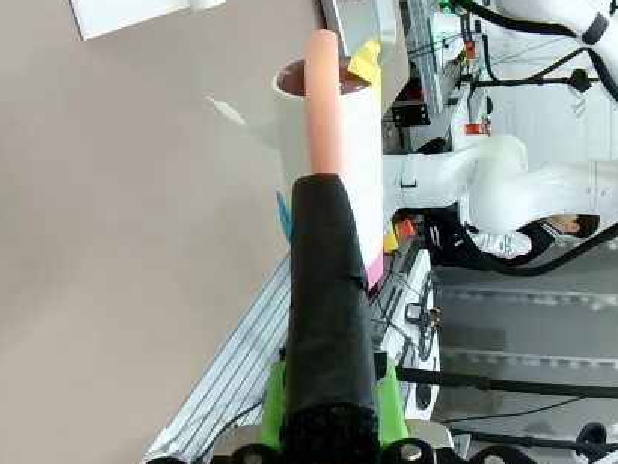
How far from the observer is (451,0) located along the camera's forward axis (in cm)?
223.6

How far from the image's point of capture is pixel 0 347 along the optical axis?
0.321 meters

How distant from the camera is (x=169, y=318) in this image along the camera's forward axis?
0.483 meters

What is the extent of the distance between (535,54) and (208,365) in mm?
3192

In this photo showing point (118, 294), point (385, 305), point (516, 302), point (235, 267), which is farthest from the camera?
point (516, 302)

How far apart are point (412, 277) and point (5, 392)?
115.2 centimetres

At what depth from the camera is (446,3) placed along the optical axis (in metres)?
2.190

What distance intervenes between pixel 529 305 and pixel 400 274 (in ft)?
9.202

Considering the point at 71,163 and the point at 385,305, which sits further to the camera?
the point at 385,305

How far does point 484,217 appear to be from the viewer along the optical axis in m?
0.976

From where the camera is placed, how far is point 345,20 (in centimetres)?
81.9

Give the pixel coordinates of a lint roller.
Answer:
(324, 104)

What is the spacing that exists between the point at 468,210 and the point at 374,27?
15.11 inches

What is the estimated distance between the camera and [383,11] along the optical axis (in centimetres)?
95.9

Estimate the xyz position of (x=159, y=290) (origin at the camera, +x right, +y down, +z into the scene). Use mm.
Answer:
(-132, 52, 470)

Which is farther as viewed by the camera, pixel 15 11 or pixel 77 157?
pixel 77 157

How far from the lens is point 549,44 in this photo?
117.86 inches

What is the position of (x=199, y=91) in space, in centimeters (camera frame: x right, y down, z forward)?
(-10.5, -13.6, 50.9)
